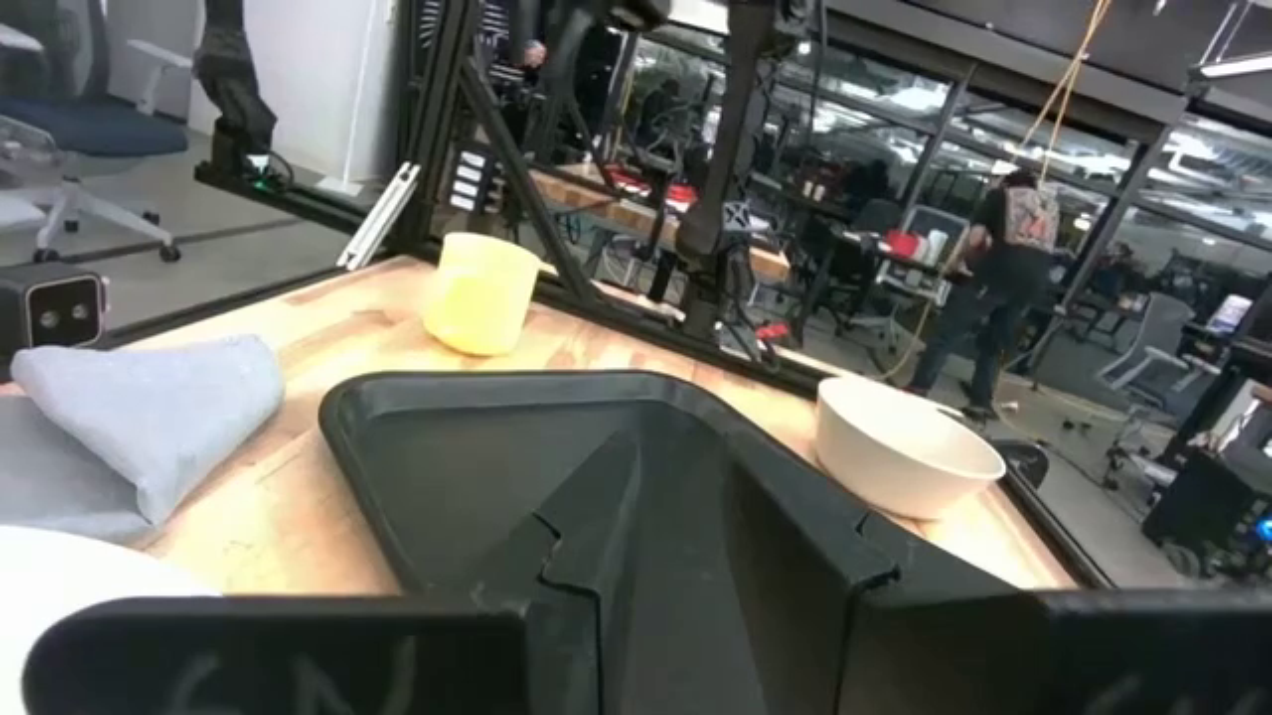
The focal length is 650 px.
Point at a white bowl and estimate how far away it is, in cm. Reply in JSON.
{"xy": [895, 467], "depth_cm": 51.5}
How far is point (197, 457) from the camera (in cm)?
31.1
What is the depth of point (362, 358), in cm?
50.7
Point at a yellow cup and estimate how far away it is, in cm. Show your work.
Pixel: (487, 269)
Opposite edges: (464, 350), (495, 239)
Span in pixels = √((495 − 464)² + (350 − 239)²) = 115 px
Physical span ≈ 10.2 cm
Depth = focal length × physical span ÷ span in pixels = 650 × 10.2 ÷ 115 = 57.7 cm
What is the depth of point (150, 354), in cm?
35.1
